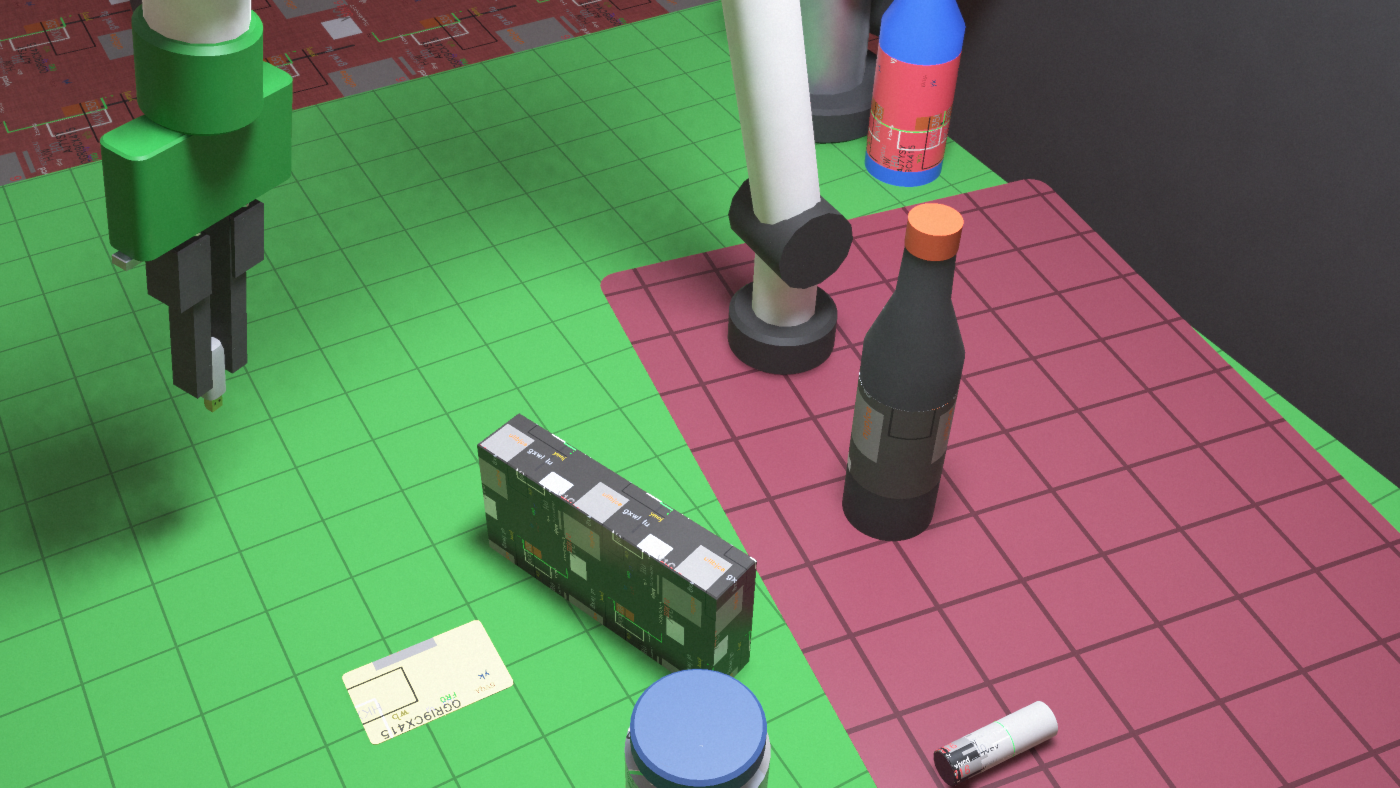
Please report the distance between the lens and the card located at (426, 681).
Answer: I'd say 31.6 inches.
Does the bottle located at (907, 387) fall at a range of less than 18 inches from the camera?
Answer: no
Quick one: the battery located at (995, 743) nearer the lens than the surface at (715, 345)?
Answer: yes
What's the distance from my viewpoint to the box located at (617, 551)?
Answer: The camera is 30.5 inches from the box located at (617, 551).
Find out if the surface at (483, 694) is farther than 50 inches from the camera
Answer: no
